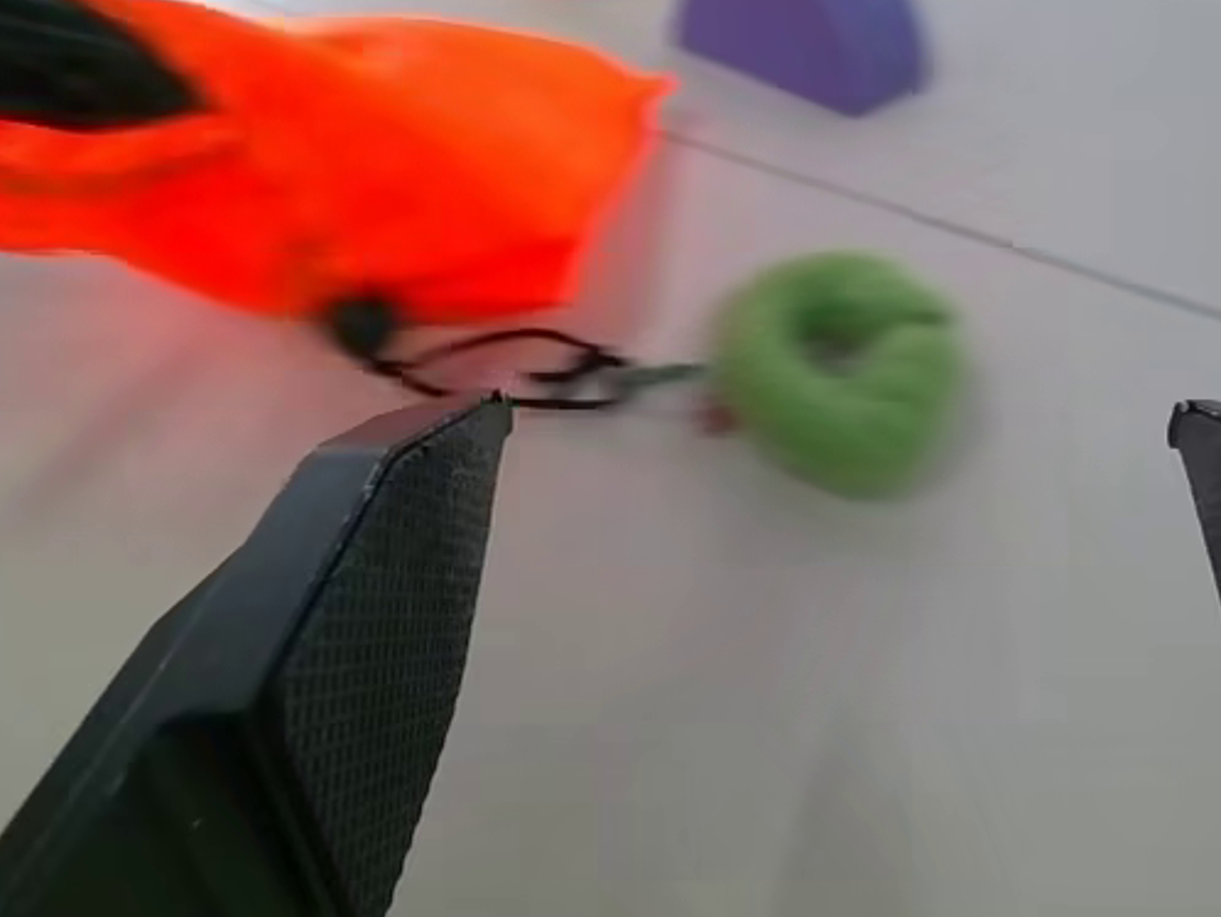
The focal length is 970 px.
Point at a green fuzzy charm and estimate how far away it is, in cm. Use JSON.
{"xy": [839, 356], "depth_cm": 23.5}
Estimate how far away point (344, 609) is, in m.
0.07
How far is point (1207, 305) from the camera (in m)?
0.27
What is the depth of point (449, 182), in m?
0.23
